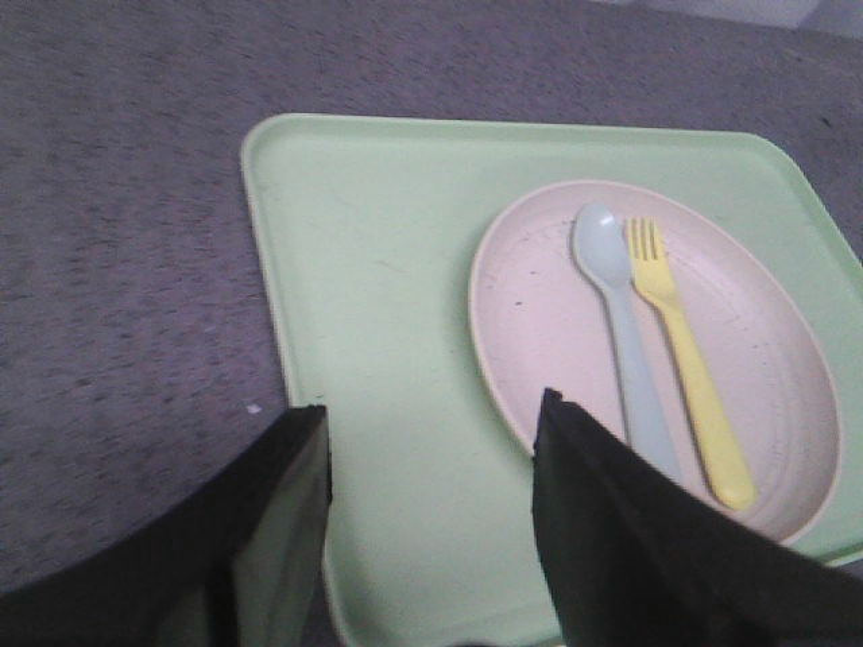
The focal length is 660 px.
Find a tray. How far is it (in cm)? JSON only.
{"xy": [372, 208], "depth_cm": 33.9}
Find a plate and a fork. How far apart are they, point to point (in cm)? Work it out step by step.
Plate: at (541, 333), depth: about 32.9 cm
Fork: at (730, 477), depth: about 31.2 cm
Gap in the image plane: about 10.8 cm
Depth gap = 32.9 - 31.2 = 1.7 cm
Distance = sqrt(gap in the image plane^2 + depth gap^2) = sqrt(10.8^2 + 1.7^2) = 10.9 cm
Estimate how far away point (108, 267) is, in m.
0.281
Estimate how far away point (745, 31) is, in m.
0.573
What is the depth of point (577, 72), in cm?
46.4
